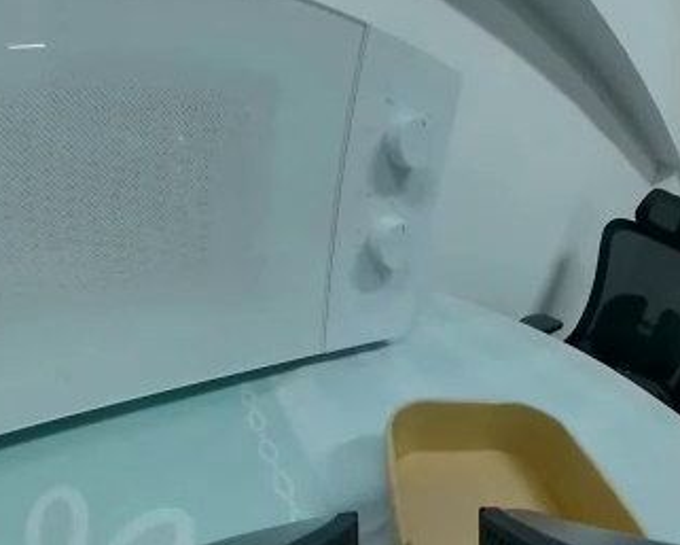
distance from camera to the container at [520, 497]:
13.3 centimetres
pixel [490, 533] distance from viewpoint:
6.4 centimetres
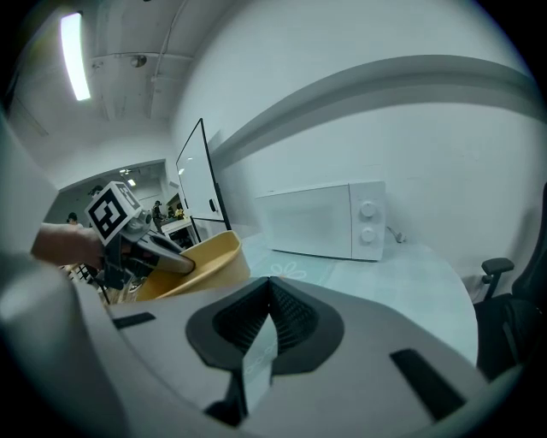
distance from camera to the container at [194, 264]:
20.4 centimetres
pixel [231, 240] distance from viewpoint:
23.1 centimetres
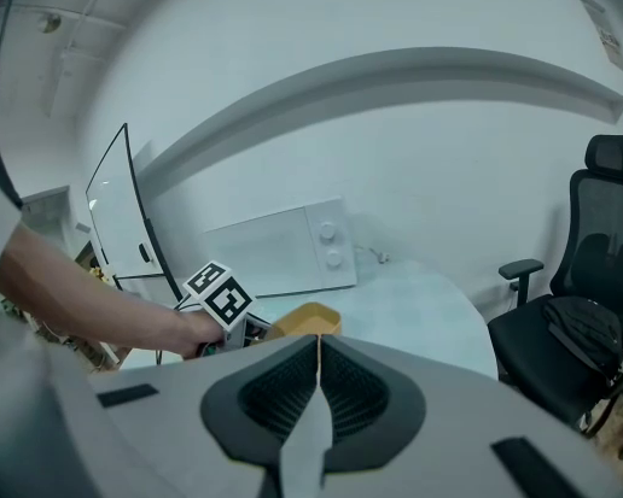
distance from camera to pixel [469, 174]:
56.3 centimetres
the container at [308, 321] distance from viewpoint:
40.0 centimetres
